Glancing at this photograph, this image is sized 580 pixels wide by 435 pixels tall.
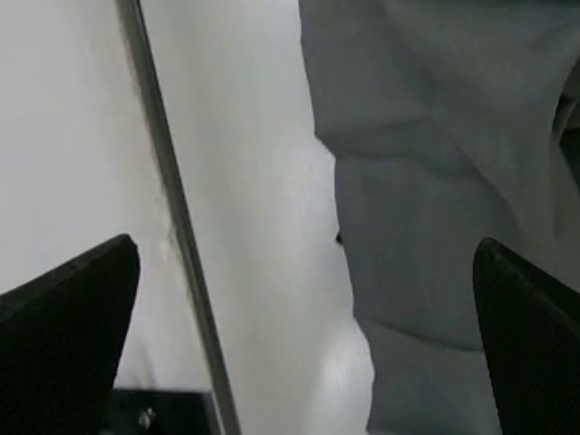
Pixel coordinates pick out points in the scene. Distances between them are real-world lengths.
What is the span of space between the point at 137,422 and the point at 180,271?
0.121 meters

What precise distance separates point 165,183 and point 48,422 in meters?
0.284

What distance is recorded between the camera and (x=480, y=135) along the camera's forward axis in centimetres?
20.1

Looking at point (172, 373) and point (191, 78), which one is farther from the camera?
point (172, 373)

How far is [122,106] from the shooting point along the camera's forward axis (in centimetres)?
37.3

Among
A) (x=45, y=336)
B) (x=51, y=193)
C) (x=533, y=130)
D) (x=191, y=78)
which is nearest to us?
(x=45, y=336)

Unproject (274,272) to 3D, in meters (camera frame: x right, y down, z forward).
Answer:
(-0.009, 0.032, 0.385)

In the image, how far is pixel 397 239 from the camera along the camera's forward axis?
1.067ft

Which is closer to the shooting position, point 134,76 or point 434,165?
point 434,165

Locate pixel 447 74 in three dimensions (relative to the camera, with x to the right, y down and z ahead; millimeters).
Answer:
(49, -45, 198)

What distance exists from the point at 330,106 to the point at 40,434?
0.253 meters

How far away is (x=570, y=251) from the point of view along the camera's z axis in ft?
0.701

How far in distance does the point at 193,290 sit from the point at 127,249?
0.264 metres

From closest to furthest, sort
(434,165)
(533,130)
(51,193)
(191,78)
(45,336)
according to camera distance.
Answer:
1. (45,336)
2. (533,130)
3. (434,165)
4. (191,78)
5. (51,193)

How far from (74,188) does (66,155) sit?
0.069 ft

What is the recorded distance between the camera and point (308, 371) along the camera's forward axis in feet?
1.318

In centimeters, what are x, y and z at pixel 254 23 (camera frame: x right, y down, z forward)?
(-1.8, -10.2, 33.4)

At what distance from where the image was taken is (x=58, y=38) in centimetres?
37.2

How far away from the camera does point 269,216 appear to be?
372 mm

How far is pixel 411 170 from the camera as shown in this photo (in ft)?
1.040

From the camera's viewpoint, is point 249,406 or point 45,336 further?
point 249,406

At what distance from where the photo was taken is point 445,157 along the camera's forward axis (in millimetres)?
304

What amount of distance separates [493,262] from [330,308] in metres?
0.257
